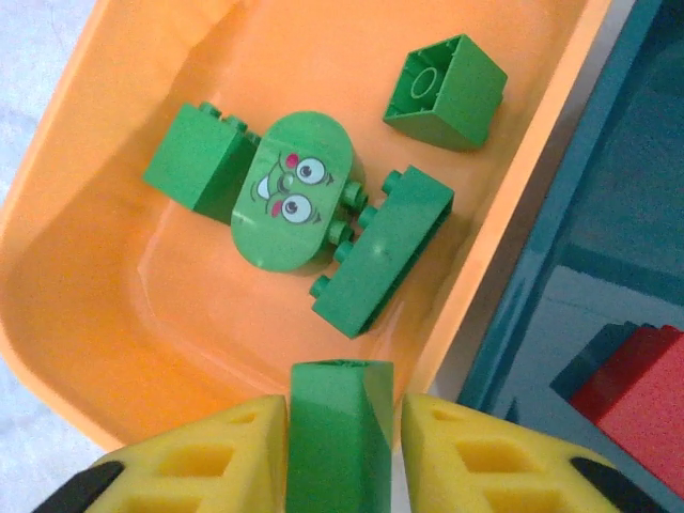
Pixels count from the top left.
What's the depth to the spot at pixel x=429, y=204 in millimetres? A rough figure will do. 147 mm.
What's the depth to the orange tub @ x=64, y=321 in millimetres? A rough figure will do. 167 mm.
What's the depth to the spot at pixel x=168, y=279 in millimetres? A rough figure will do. 207 mm.
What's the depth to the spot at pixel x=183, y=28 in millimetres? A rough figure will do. 183 mm.
